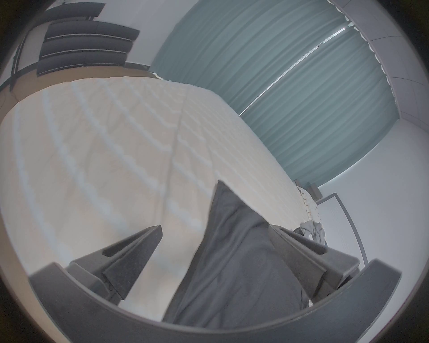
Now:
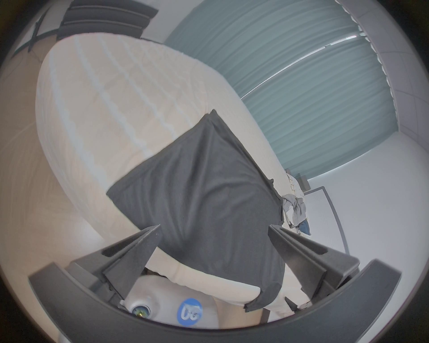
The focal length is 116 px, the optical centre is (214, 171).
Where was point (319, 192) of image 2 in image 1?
[331, 200]
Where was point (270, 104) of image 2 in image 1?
[272, 116]
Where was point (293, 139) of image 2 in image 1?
[300, 149]
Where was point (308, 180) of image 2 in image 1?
[319, 187]
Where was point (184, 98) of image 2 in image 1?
[181, 169]
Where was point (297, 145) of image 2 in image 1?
[305, 154]
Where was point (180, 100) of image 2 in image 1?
[175, 179]
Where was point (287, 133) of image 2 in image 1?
[293, 144]
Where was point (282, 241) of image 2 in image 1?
on the gripper
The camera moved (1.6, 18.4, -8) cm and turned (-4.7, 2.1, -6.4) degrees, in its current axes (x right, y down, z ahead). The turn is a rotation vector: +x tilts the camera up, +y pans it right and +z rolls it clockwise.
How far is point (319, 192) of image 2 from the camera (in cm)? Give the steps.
In image 1: (331, 200)
Lens distortion: too large to triangulate
Depth ~ 144.2 cm
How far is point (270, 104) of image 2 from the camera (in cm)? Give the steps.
In image 1: (272, 116)
Lens distortion: too large to triangulate
Depth ~ 133.6 cm
